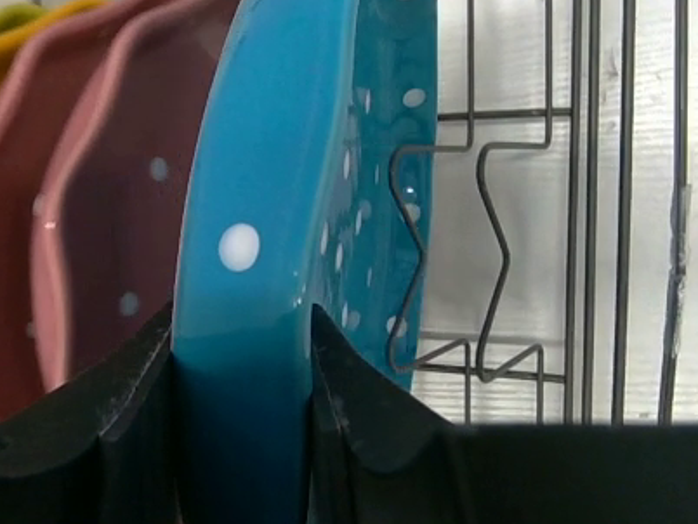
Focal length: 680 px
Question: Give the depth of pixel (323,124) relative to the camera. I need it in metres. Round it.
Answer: 0.10 metres

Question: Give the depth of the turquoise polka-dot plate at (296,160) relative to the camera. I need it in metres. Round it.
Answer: 0.10 metres

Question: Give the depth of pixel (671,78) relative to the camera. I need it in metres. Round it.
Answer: 0.28 metres

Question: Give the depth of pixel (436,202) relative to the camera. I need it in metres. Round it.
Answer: 0.32 metres

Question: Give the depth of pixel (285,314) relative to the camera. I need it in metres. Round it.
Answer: 0.10 metres

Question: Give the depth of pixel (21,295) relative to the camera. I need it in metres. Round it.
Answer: 0.18 metres

